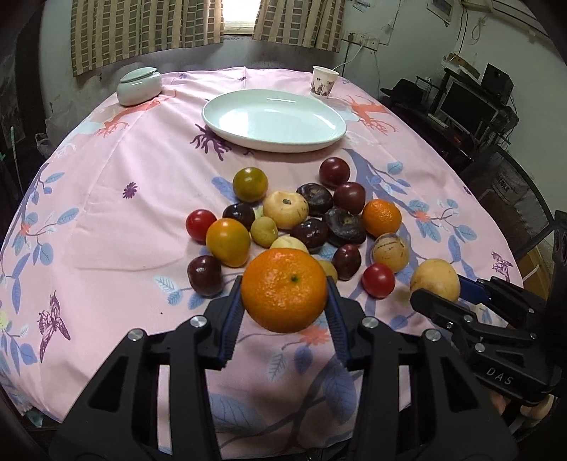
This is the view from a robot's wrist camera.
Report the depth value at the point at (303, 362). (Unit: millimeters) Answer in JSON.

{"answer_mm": 129}

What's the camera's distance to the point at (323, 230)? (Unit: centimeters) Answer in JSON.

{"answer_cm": 20.3}

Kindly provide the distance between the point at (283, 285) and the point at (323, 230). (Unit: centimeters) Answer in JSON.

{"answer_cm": 11.4}

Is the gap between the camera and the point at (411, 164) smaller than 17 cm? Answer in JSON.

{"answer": false}

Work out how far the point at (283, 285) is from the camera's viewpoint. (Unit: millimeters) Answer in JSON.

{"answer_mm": 98}

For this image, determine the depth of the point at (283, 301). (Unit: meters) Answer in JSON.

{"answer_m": 0.094}

